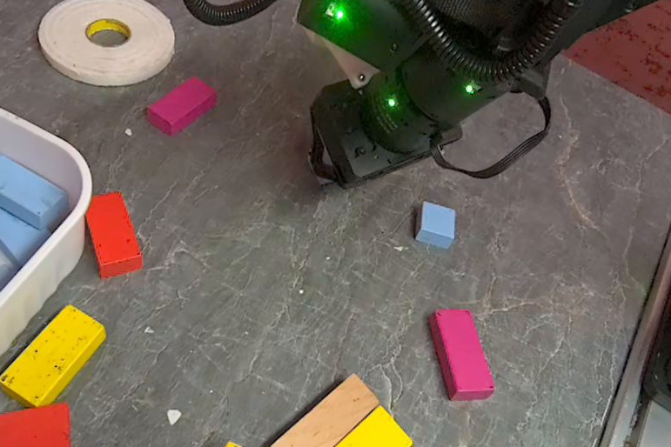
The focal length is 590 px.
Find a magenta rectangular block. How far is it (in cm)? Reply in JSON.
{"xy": [468, 379], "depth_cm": 40.0}
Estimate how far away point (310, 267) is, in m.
0.452
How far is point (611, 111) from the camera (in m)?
0.646
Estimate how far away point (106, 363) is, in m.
0.380
